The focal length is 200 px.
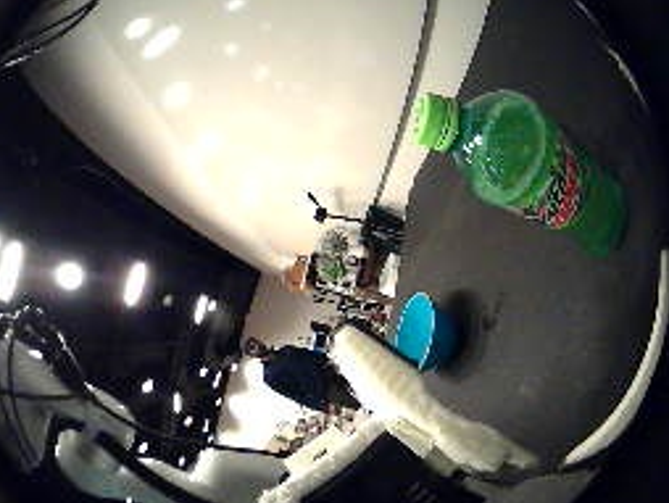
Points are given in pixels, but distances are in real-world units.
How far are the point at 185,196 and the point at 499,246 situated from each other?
2614 mm

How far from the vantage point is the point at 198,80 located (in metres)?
0.569

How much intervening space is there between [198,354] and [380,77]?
6.297 m

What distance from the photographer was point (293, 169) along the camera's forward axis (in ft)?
3.739

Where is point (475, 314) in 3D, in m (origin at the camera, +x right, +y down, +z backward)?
(0.247, 0.110, -0.307)

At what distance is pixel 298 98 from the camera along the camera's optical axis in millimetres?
660

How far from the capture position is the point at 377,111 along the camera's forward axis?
659 millimetres

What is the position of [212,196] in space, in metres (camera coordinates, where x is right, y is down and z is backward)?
(-1.212, -0.552, -1.751)

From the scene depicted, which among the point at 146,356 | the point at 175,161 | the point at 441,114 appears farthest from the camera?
the point at 146,356

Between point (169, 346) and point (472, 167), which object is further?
point (169, 346)

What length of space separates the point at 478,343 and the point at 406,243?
24.29 inches

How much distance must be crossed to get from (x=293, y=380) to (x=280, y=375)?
0.449ft

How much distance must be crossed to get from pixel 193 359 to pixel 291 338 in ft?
10.009

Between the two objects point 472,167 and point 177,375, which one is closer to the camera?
point 472,167

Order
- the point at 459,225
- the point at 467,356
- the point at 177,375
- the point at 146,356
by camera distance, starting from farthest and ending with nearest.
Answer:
the point at 177,375
the point at 146,356
the point at 459,225
the point at 467,356

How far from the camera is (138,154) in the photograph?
1157 millimetres

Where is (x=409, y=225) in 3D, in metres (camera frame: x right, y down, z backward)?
(0.338, -0.116, -0.882)

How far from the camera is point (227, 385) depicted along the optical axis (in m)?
5.498

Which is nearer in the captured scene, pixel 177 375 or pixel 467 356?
pixel 467 356

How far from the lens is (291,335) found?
6.251 meters

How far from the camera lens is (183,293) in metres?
3.689

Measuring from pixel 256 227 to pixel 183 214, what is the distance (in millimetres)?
1526

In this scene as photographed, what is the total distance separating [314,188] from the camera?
1.282m
